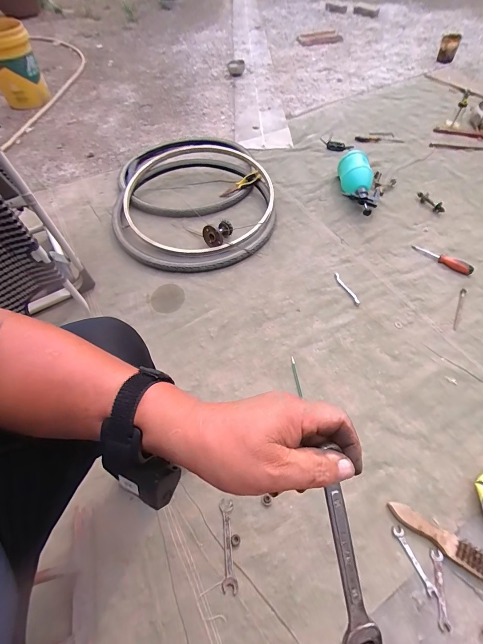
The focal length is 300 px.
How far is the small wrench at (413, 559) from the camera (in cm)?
60.8
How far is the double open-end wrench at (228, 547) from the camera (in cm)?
62.4
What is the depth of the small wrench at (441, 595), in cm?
58.5
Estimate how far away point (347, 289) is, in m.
0.992
